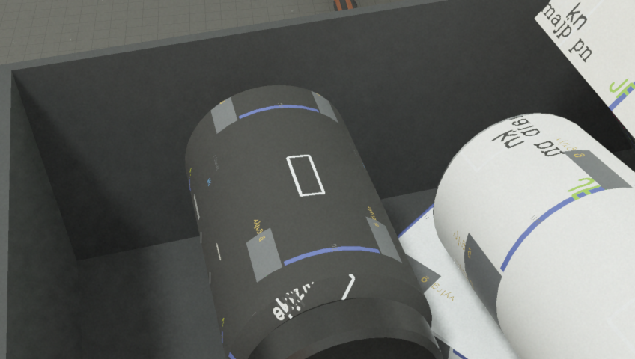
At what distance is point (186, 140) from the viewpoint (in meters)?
0.37

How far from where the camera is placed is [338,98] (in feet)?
1.25

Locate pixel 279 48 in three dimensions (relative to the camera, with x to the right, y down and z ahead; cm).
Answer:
(-1.6, -5.6, 35.2)

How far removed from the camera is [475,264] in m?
0.26

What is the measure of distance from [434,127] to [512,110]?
4.2 centimetres

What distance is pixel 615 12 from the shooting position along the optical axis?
0.31 metres

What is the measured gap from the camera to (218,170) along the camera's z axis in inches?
11.33

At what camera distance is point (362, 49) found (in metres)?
0.36

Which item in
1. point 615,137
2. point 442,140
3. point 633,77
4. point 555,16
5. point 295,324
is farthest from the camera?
point 615,137

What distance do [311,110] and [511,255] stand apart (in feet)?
0.32

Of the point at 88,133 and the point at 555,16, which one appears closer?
the point at 555,16

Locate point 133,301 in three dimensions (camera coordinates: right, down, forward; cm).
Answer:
(-8.8, 5.8, 38.8)

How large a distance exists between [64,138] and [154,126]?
39 mm

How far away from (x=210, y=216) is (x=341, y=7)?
306 millimetres

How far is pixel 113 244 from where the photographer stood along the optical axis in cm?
40.6

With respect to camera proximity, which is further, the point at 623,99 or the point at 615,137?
the point at 615,137

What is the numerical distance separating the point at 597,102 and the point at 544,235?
0.707ft

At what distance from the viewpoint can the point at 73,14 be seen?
0.58 m

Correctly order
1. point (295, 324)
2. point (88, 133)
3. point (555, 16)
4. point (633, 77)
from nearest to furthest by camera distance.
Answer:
point (295, 324) → point (633, 77) → point (555, 16) → point (88, 133)

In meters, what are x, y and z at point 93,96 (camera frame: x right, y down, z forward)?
(-0.094, -0.035, 0.344)

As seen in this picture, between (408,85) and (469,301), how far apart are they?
0.397 feet

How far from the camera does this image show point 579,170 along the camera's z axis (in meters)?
0.25

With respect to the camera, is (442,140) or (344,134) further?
(442,140)
